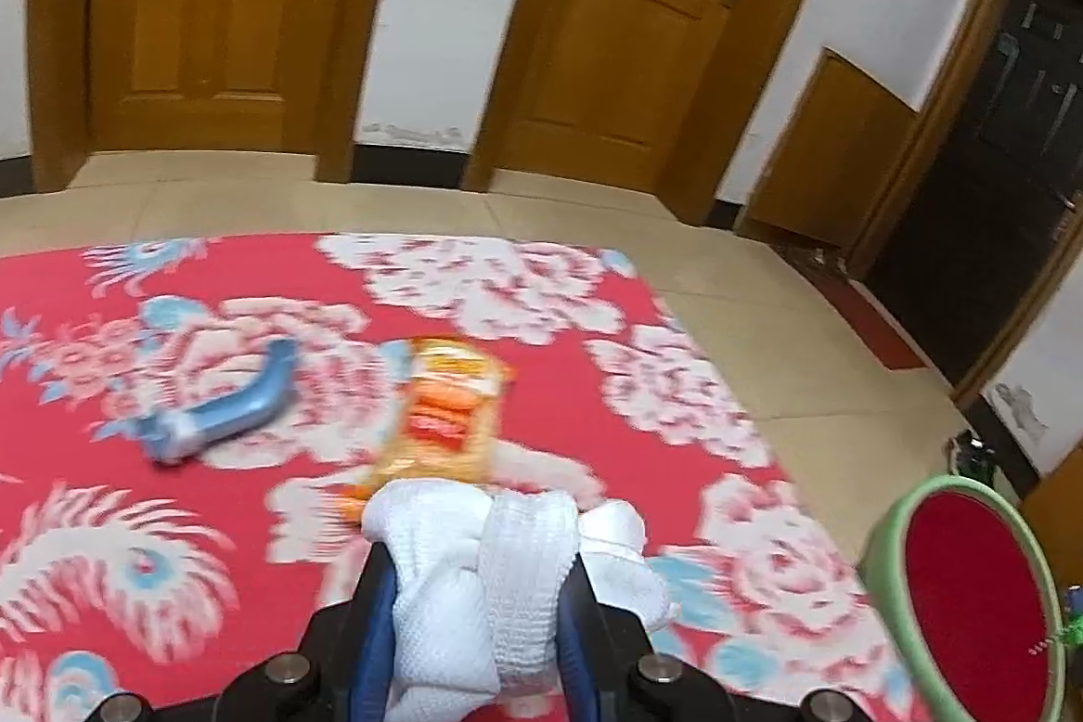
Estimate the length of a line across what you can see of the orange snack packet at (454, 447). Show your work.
True span ≈ 4.0 cm
Opposite edges: (394, 423), (491, 462)
Apparent span = √((491 - 394)² + (462 - 423)²) = 105 px
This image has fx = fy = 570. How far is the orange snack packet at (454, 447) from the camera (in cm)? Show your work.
Depth = focal length · true span / apparent span = 570 · 4.0 / 105 = 21.7 cm
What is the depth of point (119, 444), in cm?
19.6
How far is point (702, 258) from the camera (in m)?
1.814
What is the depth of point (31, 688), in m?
0.124
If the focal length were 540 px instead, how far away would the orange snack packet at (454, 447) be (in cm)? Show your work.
Depth = focal length · true span / apparent span = 540 · 4.0 / 105 = 20.6 cm
